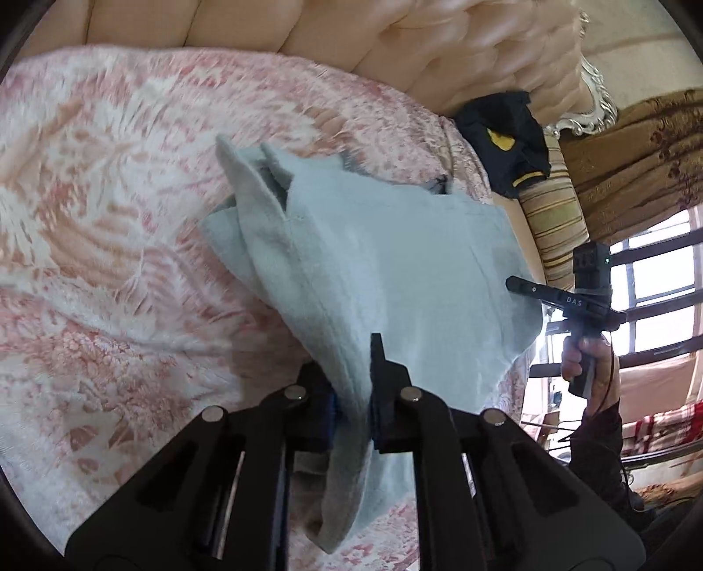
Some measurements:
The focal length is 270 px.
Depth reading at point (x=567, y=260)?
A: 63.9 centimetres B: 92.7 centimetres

A

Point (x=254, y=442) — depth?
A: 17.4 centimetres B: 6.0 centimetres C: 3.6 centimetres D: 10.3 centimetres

B

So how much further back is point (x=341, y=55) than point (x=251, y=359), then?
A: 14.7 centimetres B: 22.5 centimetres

A

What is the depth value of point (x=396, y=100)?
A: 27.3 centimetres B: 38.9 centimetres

B

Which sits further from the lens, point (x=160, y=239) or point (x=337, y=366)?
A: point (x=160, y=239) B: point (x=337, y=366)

A

